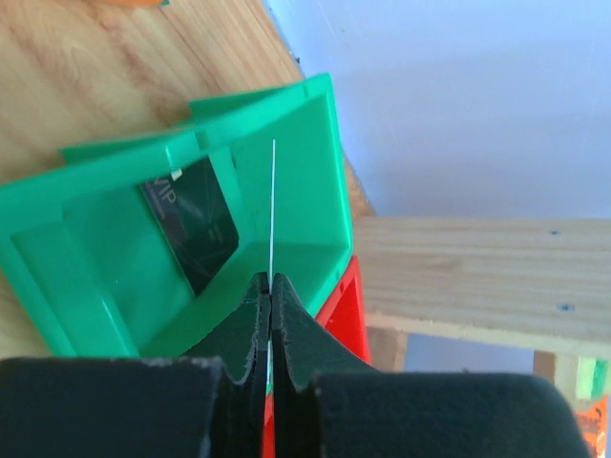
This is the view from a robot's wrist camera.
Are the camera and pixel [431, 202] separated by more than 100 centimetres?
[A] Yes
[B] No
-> B
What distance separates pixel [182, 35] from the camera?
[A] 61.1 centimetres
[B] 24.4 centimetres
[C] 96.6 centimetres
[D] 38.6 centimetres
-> B
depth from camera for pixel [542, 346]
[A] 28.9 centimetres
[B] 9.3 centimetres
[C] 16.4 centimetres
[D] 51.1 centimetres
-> A
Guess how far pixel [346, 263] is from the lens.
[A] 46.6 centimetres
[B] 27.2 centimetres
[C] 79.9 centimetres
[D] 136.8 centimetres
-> B
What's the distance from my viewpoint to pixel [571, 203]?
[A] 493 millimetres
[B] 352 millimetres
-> A
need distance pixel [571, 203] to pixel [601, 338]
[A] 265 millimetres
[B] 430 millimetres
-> A
